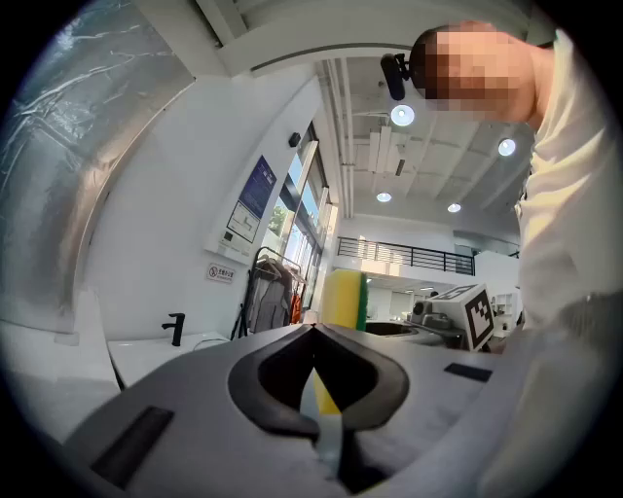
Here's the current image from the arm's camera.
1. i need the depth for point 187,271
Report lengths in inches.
27.6
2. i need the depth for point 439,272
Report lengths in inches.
176.3
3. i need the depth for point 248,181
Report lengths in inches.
39.8
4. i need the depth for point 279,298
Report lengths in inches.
54.1
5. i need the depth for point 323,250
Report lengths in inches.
190.9
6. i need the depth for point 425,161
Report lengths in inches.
137.5
